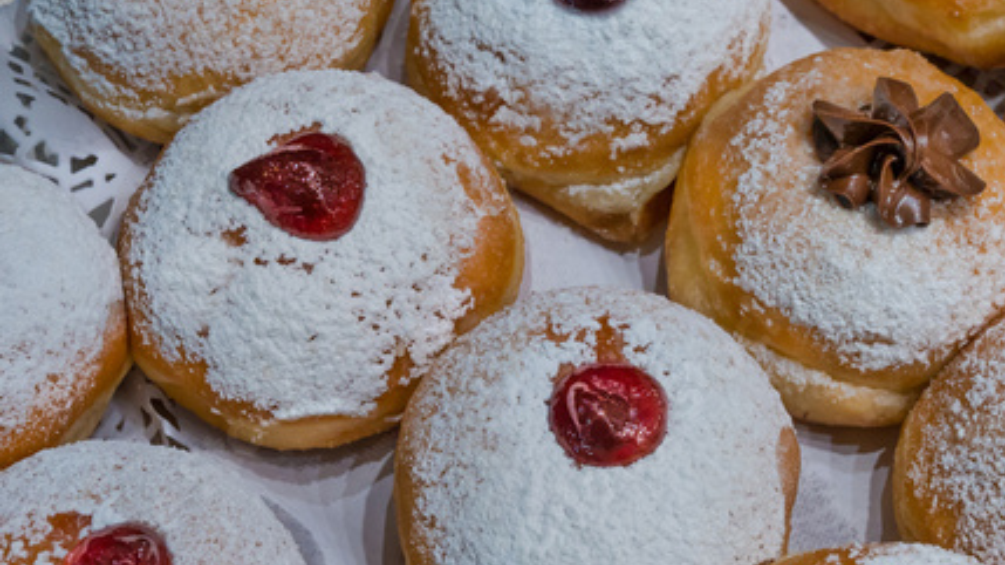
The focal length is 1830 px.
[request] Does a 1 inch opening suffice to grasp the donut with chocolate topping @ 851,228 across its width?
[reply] nope
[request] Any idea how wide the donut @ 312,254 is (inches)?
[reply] roughly 3.3 inches
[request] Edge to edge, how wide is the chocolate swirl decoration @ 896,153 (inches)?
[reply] Best guess: 1.4 inches.
